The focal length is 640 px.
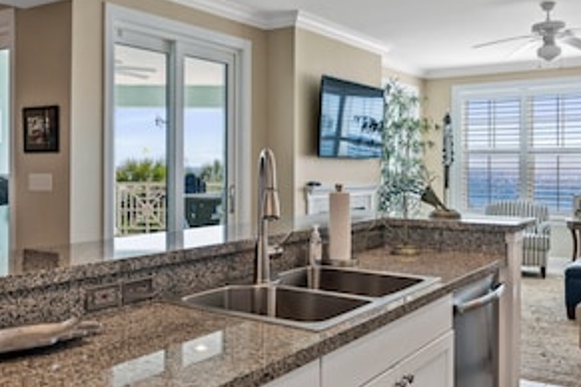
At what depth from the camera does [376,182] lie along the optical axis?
22.5 feet

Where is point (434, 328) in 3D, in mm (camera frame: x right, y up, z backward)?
(459, -428, -2058)

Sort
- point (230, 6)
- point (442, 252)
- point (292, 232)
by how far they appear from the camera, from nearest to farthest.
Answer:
point (292, 232) < point (442, 252) < point (230, 6)

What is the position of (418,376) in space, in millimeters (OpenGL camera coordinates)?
(387, -550, -1956)

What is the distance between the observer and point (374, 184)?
682cm

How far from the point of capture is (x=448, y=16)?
5527mm

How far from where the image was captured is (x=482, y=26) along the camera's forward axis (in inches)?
232

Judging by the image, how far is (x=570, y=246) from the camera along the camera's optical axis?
7710 millimetres

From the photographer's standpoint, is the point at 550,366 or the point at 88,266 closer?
the point at 88,266

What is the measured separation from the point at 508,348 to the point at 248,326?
156 cm

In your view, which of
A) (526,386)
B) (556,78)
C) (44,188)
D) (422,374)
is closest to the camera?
(422,374)

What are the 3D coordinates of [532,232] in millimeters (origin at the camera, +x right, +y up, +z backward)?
(2743, -437, -7262)

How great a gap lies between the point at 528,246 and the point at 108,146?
473 centimetres

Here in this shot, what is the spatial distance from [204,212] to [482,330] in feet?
10.4

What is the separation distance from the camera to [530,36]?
5.50 meters

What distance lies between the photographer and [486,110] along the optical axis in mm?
8365

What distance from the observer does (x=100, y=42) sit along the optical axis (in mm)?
4245

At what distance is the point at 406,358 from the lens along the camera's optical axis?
188 cm

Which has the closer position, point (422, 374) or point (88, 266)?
point (88, 266)

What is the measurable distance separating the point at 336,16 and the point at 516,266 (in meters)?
3.43

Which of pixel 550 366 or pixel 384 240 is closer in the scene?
pixel 384 240

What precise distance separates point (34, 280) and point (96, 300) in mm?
201

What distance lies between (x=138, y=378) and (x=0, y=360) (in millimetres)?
326
